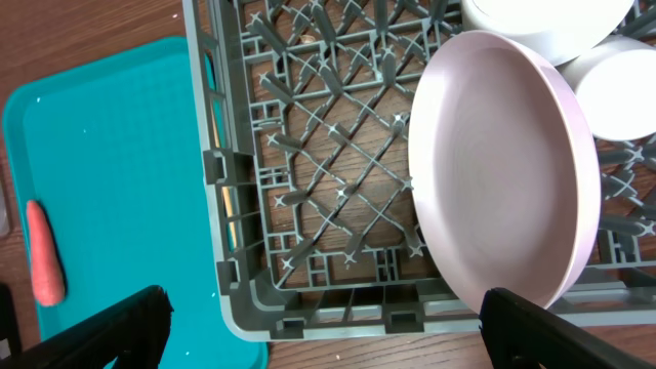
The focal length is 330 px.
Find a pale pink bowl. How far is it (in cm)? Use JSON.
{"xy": [504, 167], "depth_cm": 21.6}
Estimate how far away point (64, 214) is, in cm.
42.9
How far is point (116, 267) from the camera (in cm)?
41.4
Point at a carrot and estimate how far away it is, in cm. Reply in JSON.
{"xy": [48, 291], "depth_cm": 41.0}
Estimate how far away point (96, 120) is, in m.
0.417
